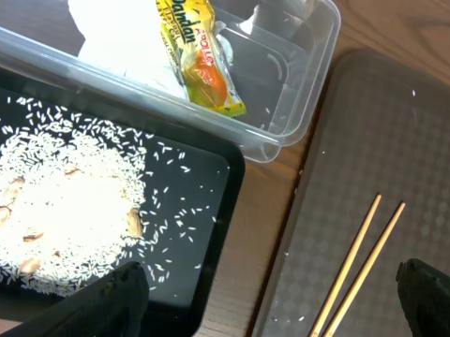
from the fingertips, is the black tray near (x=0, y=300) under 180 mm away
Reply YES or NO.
NO
